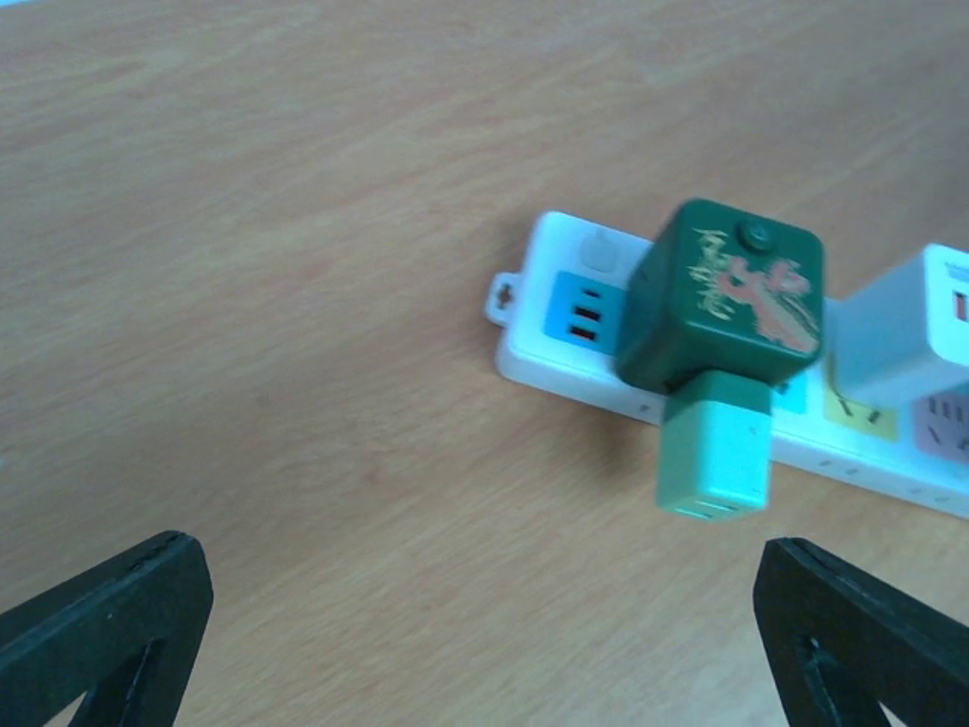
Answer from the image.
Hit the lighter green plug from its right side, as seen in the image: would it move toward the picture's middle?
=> yes
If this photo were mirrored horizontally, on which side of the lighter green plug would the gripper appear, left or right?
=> right
